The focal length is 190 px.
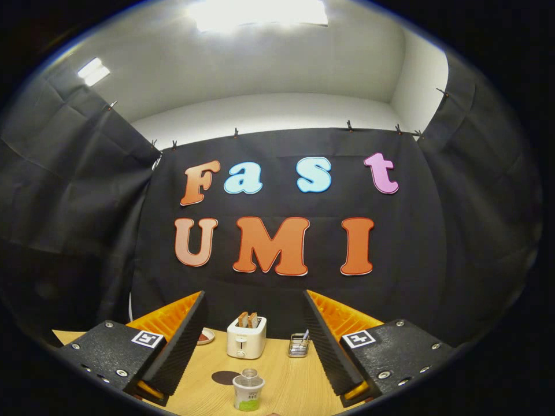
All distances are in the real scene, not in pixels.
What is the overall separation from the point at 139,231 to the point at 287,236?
0.869 m

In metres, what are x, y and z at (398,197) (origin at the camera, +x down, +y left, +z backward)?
(-0.063, -0.569, -0.761)

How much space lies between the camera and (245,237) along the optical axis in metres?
0.796

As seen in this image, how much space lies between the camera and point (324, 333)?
0.082 metres

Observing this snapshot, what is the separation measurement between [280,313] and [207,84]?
223.9 centimetres

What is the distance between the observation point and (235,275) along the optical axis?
2.437 feet

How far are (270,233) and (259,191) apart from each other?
232mm

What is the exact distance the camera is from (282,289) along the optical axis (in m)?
0.694

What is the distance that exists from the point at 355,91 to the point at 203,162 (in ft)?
6.028

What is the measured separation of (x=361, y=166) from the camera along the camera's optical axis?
33.38 inches

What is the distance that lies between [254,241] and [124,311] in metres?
0.938

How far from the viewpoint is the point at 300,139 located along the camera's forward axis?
3.167ft

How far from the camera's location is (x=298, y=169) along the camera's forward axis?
0.889 metres

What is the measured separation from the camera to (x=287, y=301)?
673 mm

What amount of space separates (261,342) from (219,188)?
0.807 metres

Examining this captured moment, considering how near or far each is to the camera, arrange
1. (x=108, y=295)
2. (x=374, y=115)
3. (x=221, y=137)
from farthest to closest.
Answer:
1. (x=374, y=115)
2. (x=221, y=137)
3. (x=108, y=295)

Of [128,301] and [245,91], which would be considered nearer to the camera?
[128,301]

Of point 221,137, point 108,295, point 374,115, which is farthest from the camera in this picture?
point 374,115

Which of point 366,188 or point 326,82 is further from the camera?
point 326,82

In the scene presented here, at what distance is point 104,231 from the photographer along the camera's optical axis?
2.255 ft

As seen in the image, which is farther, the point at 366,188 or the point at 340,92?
the point at 340,92

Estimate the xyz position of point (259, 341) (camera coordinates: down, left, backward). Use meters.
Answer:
(0.448, 0.038, -0.423)

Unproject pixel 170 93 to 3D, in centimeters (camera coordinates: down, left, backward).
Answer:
(-147.4, 111.1, -145.0)
